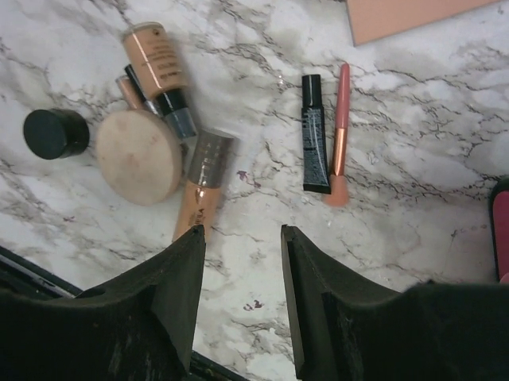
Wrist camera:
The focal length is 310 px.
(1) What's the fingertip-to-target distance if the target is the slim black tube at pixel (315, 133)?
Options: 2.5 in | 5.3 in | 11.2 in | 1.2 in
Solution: 5.3 in
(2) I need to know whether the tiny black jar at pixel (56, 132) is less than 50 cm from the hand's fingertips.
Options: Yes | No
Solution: Yes
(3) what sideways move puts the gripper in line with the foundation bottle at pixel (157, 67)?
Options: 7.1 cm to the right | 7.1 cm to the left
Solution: 7.1 cm to the left
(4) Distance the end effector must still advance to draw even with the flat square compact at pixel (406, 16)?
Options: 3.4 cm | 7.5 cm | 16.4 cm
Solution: 16.4 cm
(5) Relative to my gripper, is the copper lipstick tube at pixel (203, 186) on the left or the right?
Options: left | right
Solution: left
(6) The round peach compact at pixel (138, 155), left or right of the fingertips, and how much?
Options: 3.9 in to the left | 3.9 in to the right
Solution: 3.9 in to the left
